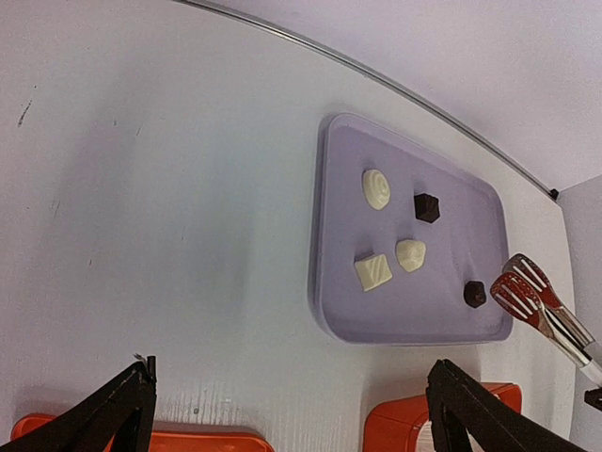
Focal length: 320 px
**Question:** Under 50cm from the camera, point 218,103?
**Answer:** Yes

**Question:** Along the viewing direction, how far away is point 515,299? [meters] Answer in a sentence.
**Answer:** Relative to the camera, point 515,299 sits at a depth of 0.266m.

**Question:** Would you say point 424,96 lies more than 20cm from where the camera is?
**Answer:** Yes

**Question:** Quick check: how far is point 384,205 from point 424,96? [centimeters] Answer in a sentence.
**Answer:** In the real scene, point 384,205 and point 424,96 are separated by 25.1cm, point to point.

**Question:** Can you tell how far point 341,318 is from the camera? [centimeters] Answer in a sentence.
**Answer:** The estimated depth of point 341,318 from the camera is 25.1cm.

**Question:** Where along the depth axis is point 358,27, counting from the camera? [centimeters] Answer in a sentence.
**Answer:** From the viewpoint of this photo, point 358,27 is 34.2cm away.

